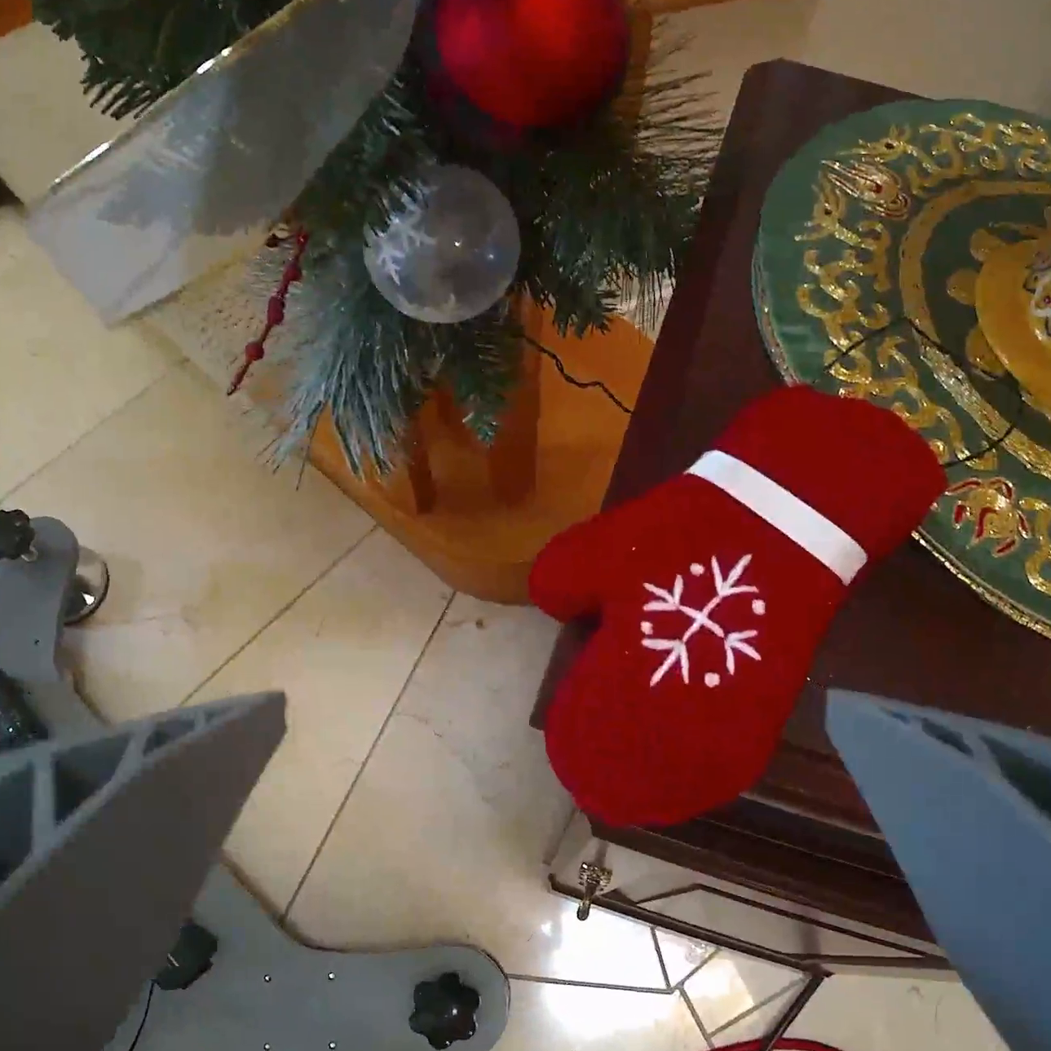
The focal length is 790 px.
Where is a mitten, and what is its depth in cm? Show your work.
Pixel: (713, 577)
Edge pixels: (569, 789), (823, 393)
Apparent size = sqrt((823 - 569)**2 + (789 - 393)**2) = 470 px
True size ~ 12.2 cm
Depth = focal length * true size / apparent size = 790 * 12.2 / 470 = 20.5 cm
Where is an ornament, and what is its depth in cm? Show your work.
Pixel: (444, 258)
Edge pixels: (401, 312), (498, 190)
Apparent size = sqrt((498 - 401)**2 + (312 - 190)**2) = 156 px
True size ~ 7.6 cm
Depth = focal length * true size / apparent size = 790 * 7.6 / 156 = 38.5 cm
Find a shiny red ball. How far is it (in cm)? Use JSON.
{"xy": [524, 21], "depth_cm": 25.8}
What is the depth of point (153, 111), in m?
0.253
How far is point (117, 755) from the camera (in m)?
0.080
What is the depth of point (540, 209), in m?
0.394
